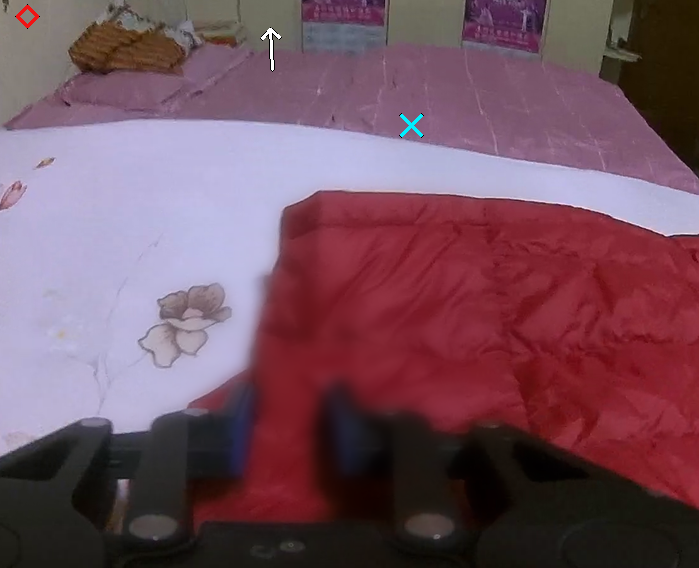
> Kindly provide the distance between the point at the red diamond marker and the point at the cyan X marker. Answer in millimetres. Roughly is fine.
1073 mm
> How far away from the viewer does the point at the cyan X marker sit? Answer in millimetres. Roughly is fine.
1013 mm
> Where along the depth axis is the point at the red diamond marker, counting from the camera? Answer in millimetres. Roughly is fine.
895 mm
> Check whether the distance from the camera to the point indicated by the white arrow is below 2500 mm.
yes
